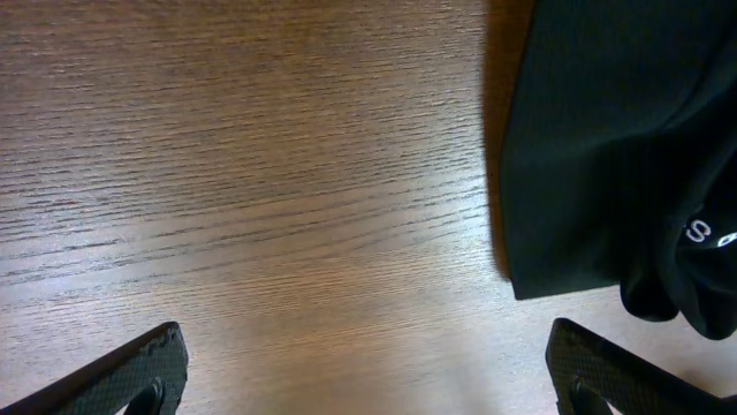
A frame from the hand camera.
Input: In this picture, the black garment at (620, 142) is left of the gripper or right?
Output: Right
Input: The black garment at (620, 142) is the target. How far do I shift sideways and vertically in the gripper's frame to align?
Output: Right: 0.101 m; up: 0.030 m
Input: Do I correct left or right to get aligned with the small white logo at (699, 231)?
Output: Right
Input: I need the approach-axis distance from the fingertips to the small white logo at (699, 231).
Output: About 0.059 m
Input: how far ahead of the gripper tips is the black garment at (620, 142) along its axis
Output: About 0.075 m
